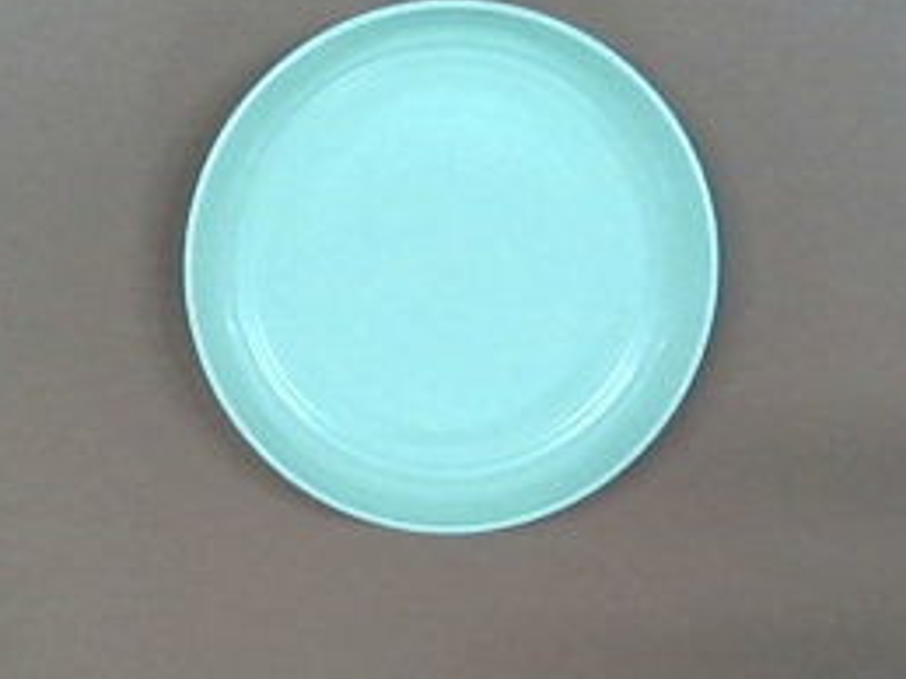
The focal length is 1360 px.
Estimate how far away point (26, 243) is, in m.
0.523
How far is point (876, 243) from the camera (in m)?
0.528
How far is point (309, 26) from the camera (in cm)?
50.3
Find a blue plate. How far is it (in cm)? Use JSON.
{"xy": [453, 246], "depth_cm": 52.2}
